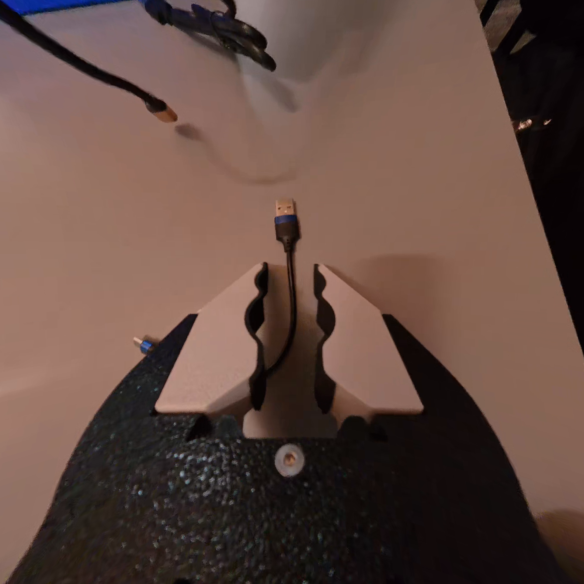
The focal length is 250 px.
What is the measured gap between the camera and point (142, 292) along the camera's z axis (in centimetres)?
16.5

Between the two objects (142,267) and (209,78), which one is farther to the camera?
(209,78)

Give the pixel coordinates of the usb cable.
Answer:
(291, 303)

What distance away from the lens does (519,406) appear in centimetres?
13.7

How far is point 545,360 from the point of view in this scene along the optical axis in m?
0.140

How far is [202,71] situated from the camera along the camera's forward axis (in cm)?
19.0

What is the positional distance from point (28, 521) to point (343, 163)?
0.297 metres

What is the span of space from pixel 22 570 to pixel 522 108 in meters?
0.364

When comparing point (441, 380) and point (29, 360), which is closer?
point (441, 380)

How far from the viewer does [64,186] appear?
0.599 feet

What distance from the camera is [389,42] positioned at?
18.1cm

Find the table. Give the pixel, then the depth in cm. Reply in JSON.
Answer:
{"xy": [395, 189], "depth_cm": 16.3}

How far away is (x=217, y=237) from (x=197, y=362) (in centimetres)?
11.1

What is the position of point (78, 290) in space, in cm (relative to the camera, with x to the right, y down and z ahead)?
(-14.7, -0.1, 16.9)

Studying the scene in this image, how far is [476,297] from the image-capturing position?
14.8cm

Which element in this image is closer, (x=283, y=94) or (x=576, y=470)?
(x=576, y=470)

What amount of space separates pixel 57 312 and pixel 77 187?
92 mm

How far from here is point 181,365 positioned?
75mm

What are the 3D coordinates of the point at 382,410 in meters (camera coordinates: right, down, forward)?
(0.023, 0.031, 0.063)
